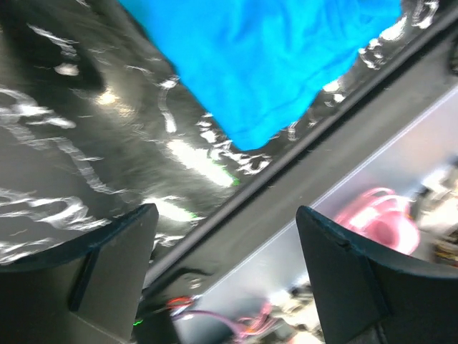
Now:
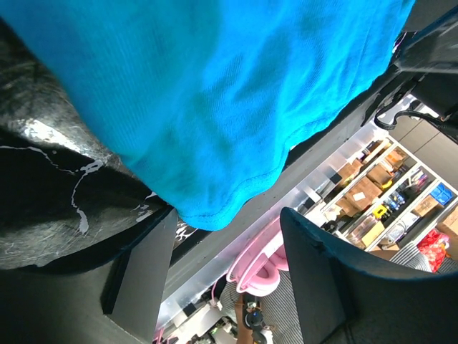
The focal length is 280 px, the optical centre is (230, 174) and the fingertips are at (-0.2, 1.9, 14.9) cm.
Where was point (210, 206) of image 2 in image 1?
[244, 122]
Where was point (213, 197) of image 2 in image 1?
[245, 114]
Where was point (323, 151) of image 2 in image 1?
[393, 113]
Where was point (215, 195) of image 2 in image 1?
[247, 114]
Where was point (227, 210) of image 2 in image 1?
[260, 129]
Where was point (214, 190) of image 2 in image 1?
[245, 110]
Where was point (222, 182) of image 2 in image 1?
[249, 104]
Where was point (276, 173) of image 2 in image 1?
[297, 103]
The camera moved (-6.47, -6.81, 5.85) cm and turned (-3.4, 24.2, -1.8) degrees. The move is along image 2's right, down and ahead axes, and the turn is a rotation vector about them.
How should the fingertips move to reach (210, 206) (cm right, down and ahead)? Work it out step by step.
Match in image 1: (244, 122)
Lens distortion: small
Without the rotation = (244, 122) rotated by (3.4, -24.2, 1.8) degrees = (122, 98)
Parallax in y = 98 - 206 = -108 px
Pixels from centre = 98 - 174 = -76 px
Depth = (focal length * move down - pixels from centre * move ahead) / parallax = (280 * (-6.81) - (-76) * 5.85) / (-108) = (-1906.8 - (-444.6)) / (-108) = -1462.2 / (-108) = 13.5 cm
Right of the camera = (x - centre x) * depth / focal length = (210 - 230) * 13.5 / 280 = -1.0 cm
Down from the camera = (y - centre y) * depth / focal length = (206 - 174) * 13.5 / 280 = 1.5 cm
Offset = (right, down, depth) - fingertips = (-1.0, 1.5, 13.5) - (-0.2, 1.9, 14.9) = (-0.8, -0.4, -1.4) cm
Between the fingers? maybe
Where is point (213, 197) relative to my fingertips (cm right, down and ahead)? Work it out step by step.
Match in image 1: (245, 114)
Lens distortion: small
Without the rotation = (245, 114) rotated by (3.4, -24.2, 1.8) degrees = (123, 90)
Parallax in y = 90 - 197 = -107 px
Pixels from centre = 90 - 174 = -84 px
Depth = (focal length * move down - pixels from centre * move ahead) / parallax = (280 * (-6.81) - (-84) * 5.85) / (-107) = (-1906.8 - (-491.4)) / (-107) = -1415.4 / (-107) = 13.2 cm
Right of the camera = (x - centre x) * depth / focal length = (213 - 230) * 13.2 / 280 = -0.8 cm
Down from the camera = (y - centre y) * depth / focal length = (197 - 174) * 13.2 / 280 = 1.1 cm
Offset = (right, down, depth) - fingertips = (-0.8, 1.1, 13.2) - (-0.2, 1.9, 14.9) = (-0.6, -0.8, -1.7) cm
Between the fingers? maybe
